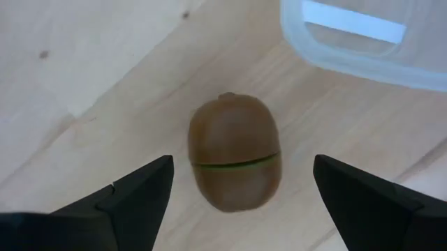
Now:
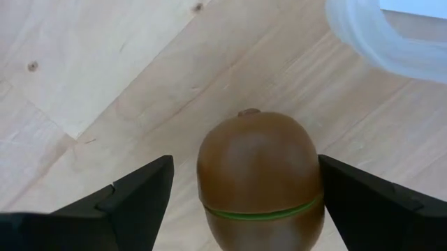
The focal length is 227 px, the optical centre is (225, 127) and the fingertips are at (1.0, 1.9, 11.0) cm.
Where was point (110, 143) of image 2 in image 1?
[109, 122]
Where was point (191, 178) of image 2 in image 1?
[181, 147]
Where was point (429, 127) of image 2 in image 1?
[357, 112]
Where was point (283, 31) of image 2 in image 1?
[251, 37]
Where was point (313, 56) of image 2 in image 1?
[273, 57]
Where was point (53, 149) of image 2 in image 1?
[55, 127]
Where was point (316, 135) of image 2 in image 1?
[277, 116]
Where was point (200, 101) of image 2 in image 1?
[186, 88]
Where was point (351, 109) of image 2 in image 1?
[302, 98]
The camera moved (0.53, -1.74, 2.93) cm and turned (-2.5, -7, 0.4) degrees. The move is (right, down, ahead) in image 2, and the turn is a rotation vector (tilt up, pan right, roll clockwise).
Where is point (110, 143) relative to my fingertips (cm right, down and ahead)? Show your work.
In image 1: (109, 122)
Lens distortion: small
Corrected for the turn = (109, 122) rotated by (2.5, 7, -0.4) degrees = (142, 113)
Disparity in x = 142 − 110 = 32 px
Pixels from centre = 142 − 225 = -83 px
Depth = (focal length × move right − pixels from centre × move ahead) ÷ disparity = (227 × 0.53 − (-83) × 2.93) ÷ 32 = (120.31 − (-243.19)) ÷ 32 = 363.5 ÷ 32 = 11.4 cm
Right of the camera = (x − centre x) × depth ÷ focal length = (110 − 225) × 11.4 ÷ 227 = -5.8 cm
Down from the camera = (y − centre y) × depth ÷ focal length = (143 − 127) × 11.4 ÷ 227 = 0.8 cm
Offset = (right, down, depth) − fingertips = (-5.8, 0.8, 11.4) − (1.0, 1.9, 11.0) = (-6.8, -1.1, 0.4) cm
Would closing now pinch that exact spot? no
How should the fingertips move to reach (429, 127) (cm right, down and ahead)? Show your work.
In image 1: (357, 112)
Lens distortion: small
Corrected for the turn = (357, 112) rotated by (2.5, 7, -0.4) degrees = (398, 99)
Disparity in x = 398 − 429 = -31 px
Pixels from centre = 398 − 225 = 173 px
Depth = (focal length × move right − pixels from centre × move ahead) ÷ disparity = (227 × 0.53 − 173 × 2.93) ÷ (-31) = (120.31 − 506.89) ÷ (-31) = -386.58 ÷ (-31) = 12.5 cm
Right of the camera ≈ 11.4 cm
Down from the camera ≈ 0.0 cm
Offset = (right, down, depth) − fingertips = (11.4, 0.0, 12.5) − (1.0, 1.9, 11.0) = (10.4, -1.9, 1.5) cm
Would closing now pinch that exact spot? no
